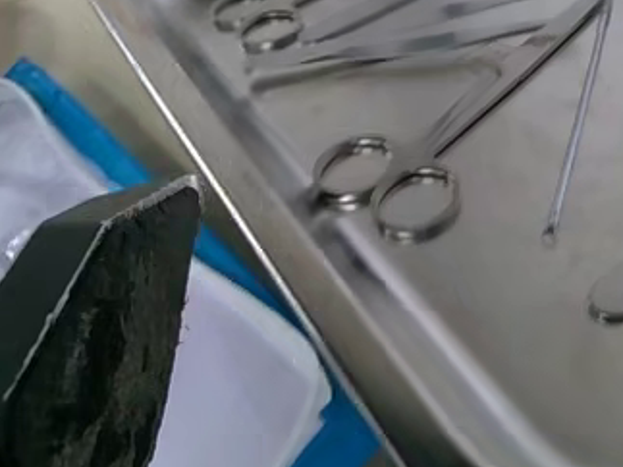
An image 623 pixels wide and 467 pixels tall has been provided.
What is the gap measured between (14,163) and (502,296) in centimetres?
14.1

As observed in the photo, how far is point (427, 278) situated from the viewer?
180mm

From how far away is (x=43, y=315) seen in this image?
6.6 centimetres

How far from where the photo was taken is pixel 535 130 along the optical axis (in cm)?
21.1

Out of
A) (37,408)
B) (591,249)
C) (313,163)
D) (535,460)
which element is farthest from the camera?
(313,163)

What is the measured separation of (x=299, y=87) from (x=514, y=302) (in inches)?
4.05

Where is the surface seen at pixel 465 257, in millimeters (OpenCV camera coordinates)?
(37, 6, 183)

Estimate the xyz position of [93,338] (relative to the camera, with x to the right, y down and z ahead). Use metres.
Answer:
(-0.019, 0.009, 0.071)

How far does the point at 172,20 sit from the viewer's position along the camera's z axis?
0.893 feet

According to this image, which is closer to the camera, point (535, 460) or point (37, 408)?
point (37, 408)

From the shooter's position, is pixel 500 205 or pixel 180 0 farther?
pixel 180 0

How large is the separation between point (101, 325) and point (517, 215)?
0.454ft

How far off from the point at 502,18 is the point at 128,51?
0.12 m

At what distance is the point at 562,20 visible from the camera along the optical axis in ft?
0.80

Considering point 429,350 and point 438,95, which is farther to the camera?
point 438,95

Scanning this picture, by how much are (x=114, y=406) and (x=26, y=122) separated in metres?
0.17

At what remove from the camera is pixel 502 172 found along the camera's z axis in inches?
7.93

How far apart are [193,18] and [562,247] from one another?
16.0cm

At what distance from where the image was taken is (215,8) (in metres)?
0.28

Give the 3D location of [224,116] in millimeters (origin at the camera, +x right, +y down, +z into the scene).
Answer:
(-26, -36, 230)

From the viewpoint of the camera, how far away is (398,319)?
0.570 feet

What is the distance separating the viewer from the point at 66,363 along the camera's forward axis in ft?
0.22

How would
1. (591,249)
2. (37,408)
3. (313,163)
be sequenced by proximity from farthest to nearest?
1. (313,163)
2. (591,249)
3. (37,408)
